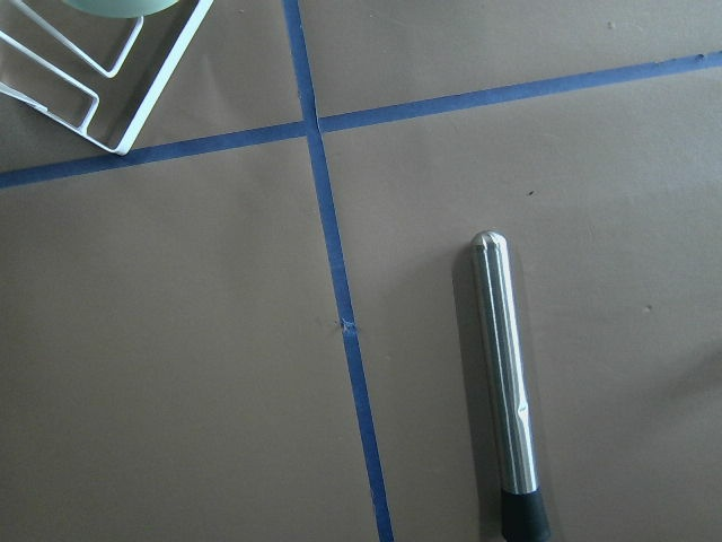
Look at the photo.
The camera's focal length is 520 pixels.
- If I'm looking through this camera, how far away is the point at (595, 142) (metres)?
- Close to 0.349 metres.
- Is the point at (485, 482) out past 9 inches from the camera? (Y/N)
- Y
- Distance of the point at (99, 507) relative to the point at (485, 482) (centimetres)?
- approx 26.2 centimetres
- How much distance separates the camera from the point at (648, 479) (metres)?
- About 0.368 metres from the camera.
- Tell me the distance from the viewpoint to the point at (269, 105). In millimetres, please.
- Estimated at 338 millimetres.
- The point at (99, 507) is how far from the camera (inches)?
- The depth is 13.8 inches.
